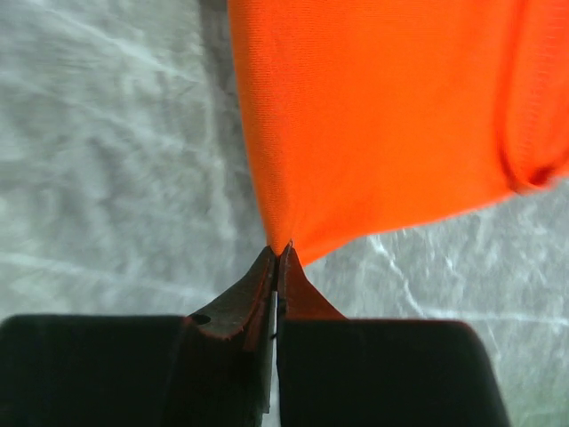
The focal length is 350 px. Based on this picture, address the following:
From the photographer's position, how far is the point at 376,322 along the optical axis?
0.110ft

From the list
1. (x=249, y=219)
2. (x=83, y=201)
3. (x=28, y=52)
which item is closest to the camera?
(x=28, y=52)

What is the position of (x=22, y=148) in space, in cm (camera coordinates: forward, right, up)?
(14.0, -10.9, 2.6)

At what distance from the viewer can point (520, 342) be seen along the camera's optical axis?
29.6 cm

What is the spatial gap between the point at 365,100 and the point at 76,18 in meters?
0.125

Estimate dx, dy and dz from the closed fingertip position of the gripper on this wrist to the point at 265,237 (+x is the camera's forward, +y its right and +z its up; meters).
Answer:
(0.038, -0.009, 0.004)

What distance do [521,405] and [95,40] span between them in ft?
1.467

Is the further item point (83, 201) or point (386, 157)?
point (386, 157)

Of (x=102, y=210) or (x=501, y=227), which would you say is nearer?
(x=102, y=210)

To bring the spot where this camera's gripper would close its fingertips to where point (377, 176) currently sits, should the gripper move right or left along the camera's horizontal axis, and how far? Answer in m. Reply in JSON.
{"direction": "right", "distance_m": 0.052}

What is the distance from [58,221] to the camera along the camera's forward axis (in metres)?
0.155

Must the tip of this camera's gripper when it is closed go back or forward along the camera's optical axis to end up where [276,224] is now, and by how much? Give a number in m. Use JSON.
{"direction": "forward", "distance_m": 0.023}

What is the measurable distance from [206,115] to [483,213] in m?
0.182

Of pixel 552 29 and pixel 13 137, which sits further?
pixel 552 29

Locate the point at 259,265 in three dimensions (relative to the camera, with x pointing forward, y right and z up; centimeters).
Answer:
(12.0, -1.1, -1.8)

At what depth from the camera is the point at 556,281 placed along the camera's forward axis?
0.276m

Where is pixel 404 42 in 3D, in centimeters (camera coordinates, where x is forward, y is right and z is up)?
(16.4, 5.3, 8.0)

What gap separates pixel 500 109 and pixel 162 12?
18.1cm

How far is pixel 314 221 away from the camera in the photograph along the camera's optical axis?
0.598 ft

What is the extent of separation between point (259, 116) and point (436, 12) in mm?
98

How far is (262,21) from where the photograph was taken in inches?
5.52

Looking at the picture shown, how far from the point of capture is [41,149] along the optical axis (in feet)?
0.466

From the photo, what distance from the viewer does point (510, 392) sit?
32.6 centimetres

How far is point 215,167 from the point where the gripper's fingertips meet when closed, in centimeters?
5.2

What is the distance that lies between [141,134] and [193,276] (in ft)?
0.252

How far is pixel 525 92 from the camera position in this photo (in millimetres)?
196

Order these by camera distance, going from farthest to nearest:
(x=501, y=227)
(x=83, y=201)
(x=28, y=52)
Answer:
(x=501, y=227), (x=83, y=201), (x=28, y=52)
